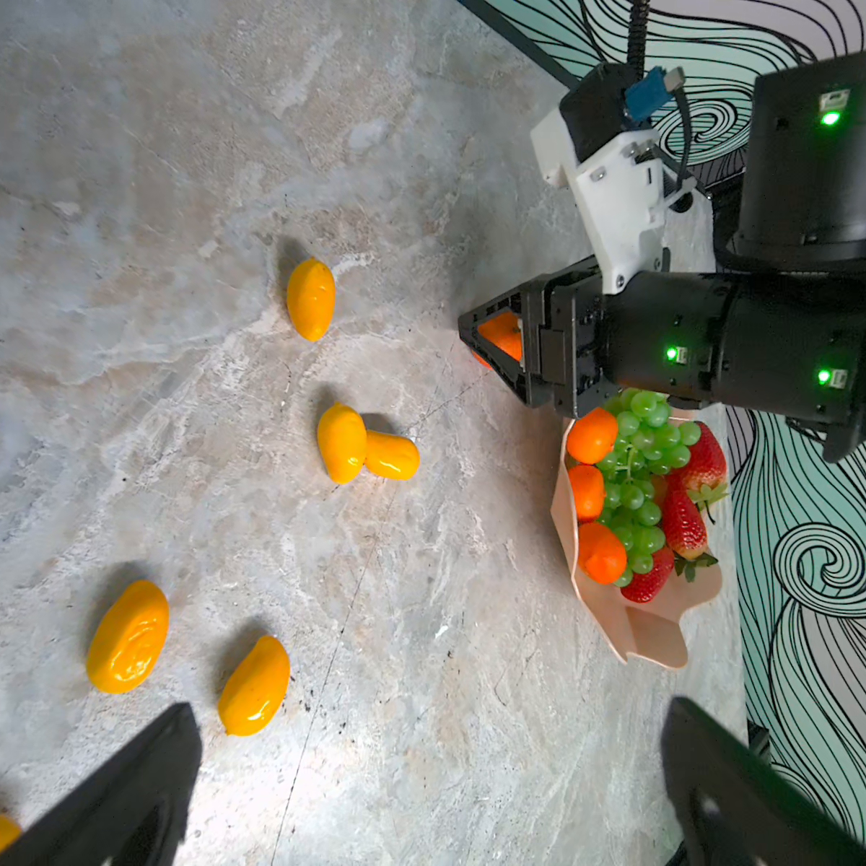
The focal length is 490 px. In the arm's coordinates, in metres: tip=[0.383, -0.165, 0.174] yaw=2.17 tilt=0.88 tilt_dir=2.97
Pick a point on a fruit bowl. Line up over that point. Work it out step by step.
Fruit bowl: pixel (642, 629)
Going straight down, the gripper lands at: (199, 598)
Offset right in the image ≈ 0.321 m
Offset up in the image ≈ -0.055 m
Image right, in the arm's axes = (cos(yaw), sin(yaw)) = (cos(2.17), sin(2.17)) = (-0.564, 0.826)
Image up, in the arm's axes = (-sin(yaw), cos(yaw)) = (-0.826, -0.564)
Move = offset right * image right + offset up * image up = 0.321 * (-0.564, 0.826) + (-0.055) * (-0.826, -0.564) = (-0.136, 0.296) m
New position = tip + move = (0.383, -0.165) + (-0.136, 0.296) = (0.247, 0.131) m
Distance to move = sqrt((-0.136)^2 + 0.296^2) = 0.326 m
Lined up before the move (within 0.02 m)? 0.326 >= 0.02, so no
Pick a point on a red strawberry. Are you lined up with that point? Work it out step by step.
Red strawberry: pixel (642, 587)
Going straight down, the gripper lands at: (199, 598)
Offset right in the image ≈ 0.320 m
Offset up in the image ≈ -0.024 m (measured in the arm's xy plane; from this camera angle, the point appears above the landing spot)
Image right, in the arm's axes = (cos(yaw), sin(yaw)) = (cos(2.17), sin(2.17)) = (-0.564, 0.826)
Image up, in the arm's axes = (-sin(yaw), cos(yaw)) = (-0.826, -0.564)
Move = offset right * image right + offset up * image up = 0.320 * (-0.564, 0.826) + (-0.024) * (-0.826, -0.564) = (-0.161, 0.278) m
New position = tip + move = (0.383, -0.165) + (-0.161, 0.278) = (0.222, 0.113) m
Distance to move = sqrt((-0.161)^2 + 0.278^2) = 0.321 m
Lined up (within 0.02 m)? 0.321 >= 0.02, so no
